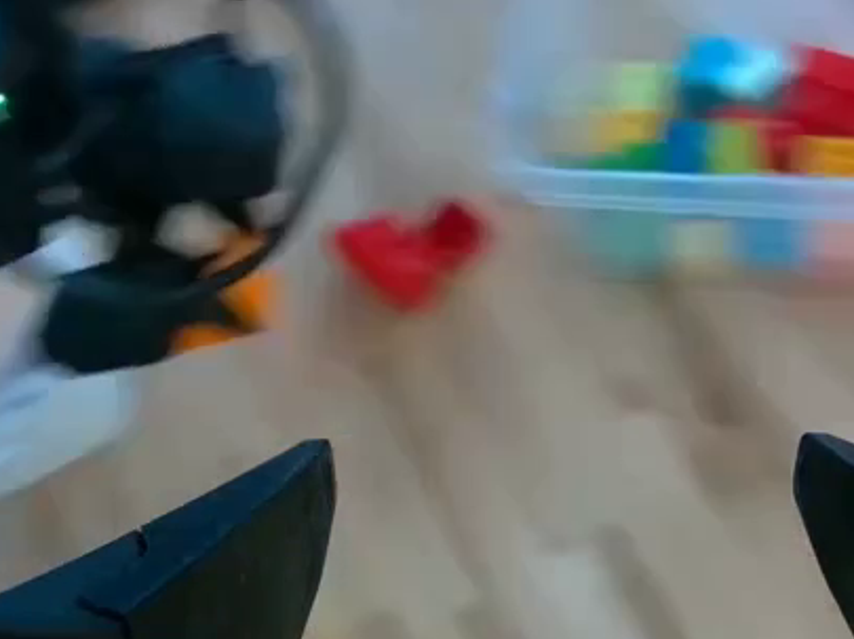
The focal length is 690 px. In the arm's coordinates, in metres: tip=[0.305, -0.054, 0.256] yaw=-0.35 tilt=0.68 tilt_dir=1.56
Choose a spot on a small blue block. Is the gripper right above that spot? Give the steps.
Small blue block: pixel (686, 131)
Spot straight below the gripper: (672, 536)
Gap right in the picture ≈ 0.023 m
Gap up in the picture ≈ 0.214 m
Picture right, in the arm's axes = (cos(yaw), sin(yaw)) = (cos(-0.35), sin(-0.35)) = (0.939, -0.343)
Picture up, in the arm's axes = (-sin(yaw), cos(yaw)) = (0.343, 0.939)
Move = gap right · picture right + gap up · picture up = 0.023 · (0.939, -0.343) + 0.214 · (0.343, 0.939) = (0.095, 0.193) m
Target = tip + move = (0.305, -0.054) + (0.095, 0.193) = (0.400, 0.139) m
Distance to move = √(0.095² + 0.193²) = 0.215 m
Lined up (within 0.02 m)? 0.215 ≥ 0.02, so no
